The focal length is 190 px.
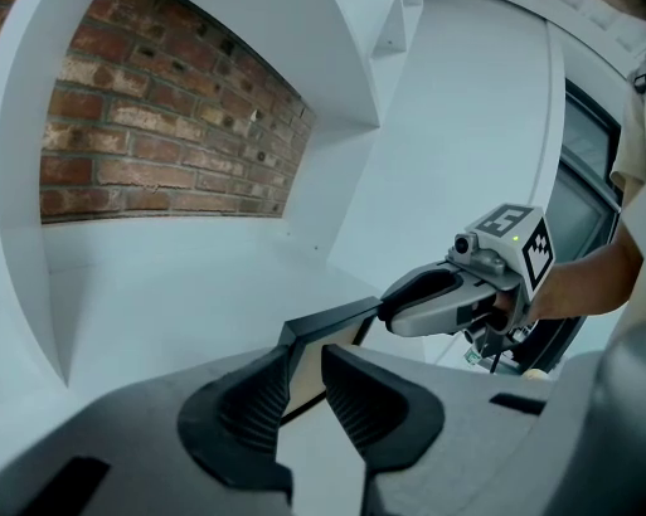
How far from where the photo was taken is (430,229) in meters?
0.572

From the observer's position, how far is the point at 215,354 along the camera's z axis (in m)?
0.215

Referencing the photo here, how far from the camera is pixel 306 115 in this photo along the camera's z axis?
0.684 m

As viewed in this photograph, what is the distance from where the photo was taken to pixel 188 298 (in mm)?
273

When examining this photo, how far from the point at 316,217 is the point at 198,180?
413 mm

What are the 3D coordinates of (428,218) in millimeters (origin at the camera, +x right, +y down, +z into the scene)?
(340, -126, 567)

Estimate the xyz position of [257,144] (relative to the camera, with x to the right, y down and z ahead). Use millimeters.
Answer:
(-213, -380, 551)

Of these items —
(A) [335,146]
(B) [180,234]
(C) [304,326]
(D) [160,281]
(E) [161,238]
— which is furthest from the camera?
(A) [335,146]

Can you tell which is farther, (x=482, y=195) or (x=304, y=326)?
(x=482, y=195)

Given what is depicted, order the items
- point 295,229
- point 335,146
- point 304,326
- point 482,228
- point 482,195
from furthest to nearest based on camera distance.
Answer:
1. point 295,229
2. point 335,146
3. point 482,195
4. point 482,228
5. point 304,326

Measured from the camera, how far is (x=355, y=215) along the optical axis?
2.119 ft

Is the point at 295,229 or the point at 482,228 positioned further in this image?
the point at 295,229

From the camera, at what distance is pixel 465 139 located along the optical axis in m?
0.479

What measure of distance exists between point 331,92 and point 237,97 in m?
0.262

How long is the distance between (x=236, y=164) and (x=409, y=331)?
61.5 centimetres

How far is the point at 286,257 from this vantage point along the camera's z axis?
60.9cm

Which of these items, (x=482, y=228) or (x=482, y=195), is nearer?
(x=482, y=228)

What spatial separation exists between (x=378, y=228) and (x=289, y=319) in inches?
16.99

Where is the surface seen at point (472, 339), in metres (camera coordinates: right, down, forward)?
(0.171, 0.092, 0.178)

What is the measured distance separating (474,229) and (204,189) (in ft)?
1.980

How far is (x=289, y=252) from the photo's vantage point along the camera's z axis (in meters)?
0.655

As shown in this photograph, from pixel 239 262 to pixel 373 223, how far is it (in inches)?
17.28

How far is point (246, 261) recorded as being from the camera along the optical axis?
0.478 metres
